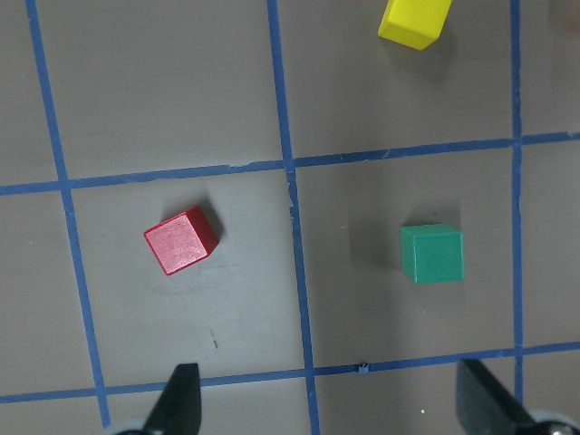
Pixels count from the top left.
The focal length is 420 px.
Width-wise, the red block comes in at 61 mm.
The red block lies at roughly 397 mm from the camera.
